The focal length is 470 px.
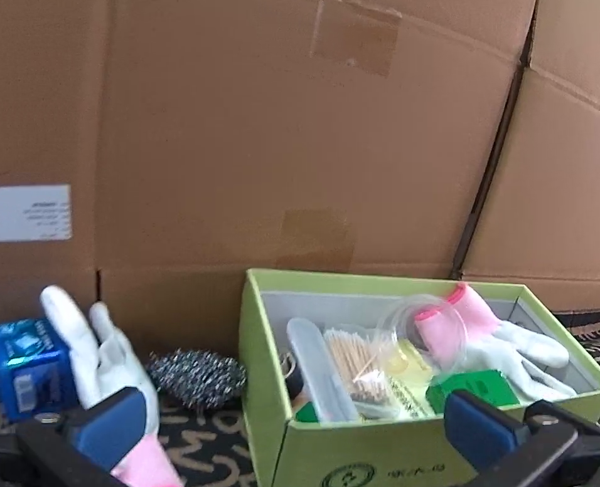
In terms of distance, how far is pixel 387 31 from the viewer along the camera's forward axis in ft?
1.061

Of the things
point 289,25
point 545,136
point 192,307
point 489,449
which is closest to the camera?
point 489,449

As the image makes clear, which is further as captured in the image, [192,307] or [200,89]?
[192,307]

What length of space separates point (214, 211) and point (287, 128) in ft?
0.267

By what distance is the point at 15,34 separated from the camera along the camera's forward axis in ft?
0.762

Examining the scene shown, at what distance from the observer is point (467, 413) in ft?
0.375

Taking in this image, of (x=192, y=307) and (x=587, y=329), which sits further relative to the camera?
(x=587, y=329)

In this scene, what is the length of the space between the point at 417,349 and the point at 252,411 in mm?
165

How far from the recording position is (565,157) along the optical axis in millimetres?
444

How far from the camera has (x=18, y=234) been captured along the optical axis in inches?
11.39

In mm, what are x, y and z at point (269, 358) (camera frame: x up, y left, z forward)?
(-70, 19, 281)

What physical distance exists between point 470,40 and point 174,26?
239 millimetres

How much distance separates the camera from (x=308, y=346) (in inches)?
13.95

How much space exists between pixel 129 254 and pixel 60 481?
27.6 centimetres

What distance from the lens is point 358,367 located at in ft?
1.131

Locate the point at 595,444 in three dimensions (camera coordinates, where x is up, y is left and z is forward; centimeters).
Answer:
(-4.0, -6.2, 7.6)

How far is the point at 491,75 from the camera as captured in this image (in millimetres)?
375

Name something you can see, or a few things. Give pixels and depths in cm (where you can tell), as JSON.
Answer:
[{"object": "blue box", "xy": [27, 372], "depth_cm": 27.0}, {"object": "small green carton", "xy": [474, 389]}, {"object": "clear plastic case", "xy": [316, 367]}, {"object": "cardboard wall", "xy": [292, 123], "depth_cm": 33.2}, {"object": "patterned rug", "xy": [203, 460], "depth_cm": 29.4}, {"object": "pink cuff", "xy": [150, 470], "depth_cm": 26.4}]
